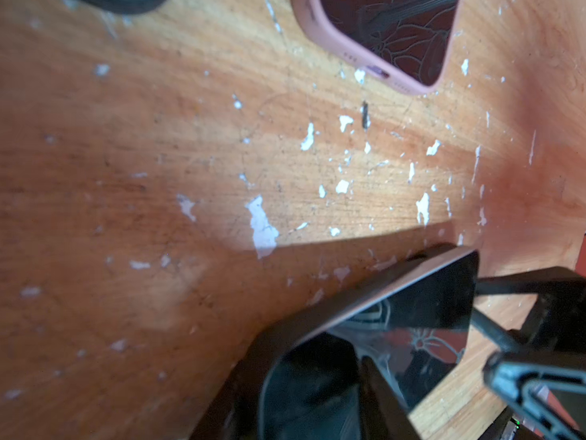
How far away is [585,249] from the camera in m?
0.506

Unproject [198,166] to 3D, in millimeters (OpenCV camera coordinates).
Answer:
(-26, -14, 75)

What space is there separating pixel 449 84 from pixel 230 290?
139mm

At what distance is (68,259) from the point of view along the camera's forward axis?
0.063 meters

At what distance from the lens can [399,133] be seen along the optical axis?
120 millimetres

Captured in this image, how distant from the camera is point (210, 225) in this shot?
8.0 cm

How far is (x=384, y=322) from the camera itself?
0.355 ft

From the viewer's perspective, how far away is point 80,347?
68mm

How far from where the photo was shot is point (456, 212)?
16.6 centimetres

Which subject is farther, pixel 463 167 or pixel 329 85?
pixel 463 167

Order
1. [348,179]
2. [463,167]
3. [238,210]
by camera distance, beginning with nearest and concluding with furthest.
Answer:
[238,210] < [348,179] < [463,167]

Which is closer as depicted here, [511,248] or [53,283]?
[53,283]

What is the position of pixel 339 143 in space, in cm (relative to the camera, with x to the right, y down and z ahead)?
(1.8, -2.7, 10.1)

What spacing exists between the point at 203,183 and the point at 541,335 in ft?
0.719

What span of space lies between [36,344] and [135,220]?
3.3 cm

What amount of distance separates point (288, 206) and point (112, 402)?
0.236ft

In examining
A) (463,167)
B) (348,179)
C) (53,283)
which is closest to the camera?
(53,283)

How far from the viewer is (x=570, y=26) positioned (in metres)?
0.214

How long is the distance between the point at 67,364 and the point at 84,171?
0.144 feet

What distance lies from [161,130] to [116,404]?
0.070 m

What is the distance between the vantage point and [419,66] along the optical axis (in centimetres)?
10.3

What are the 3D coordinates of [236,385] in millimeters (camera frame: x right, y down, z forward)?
(-16, 45, 79)

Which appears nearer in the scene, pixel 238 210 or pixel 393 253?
pixel 238 210
